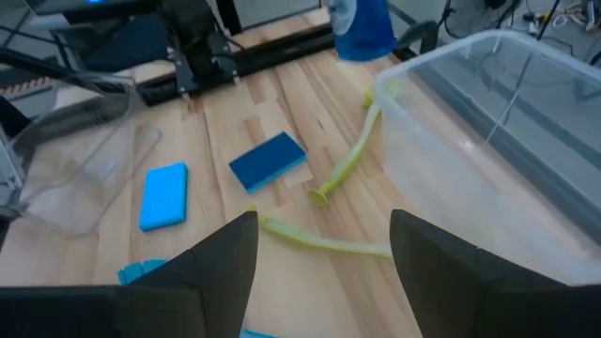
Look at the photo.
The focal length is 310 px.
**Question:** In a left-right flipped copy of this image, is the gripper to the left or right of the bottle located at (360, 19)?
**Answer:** Right

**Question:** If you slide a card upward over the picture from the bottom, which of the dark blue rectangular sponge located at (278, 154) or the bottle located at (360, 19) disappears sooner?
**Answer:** The dark blue rectangular sponge

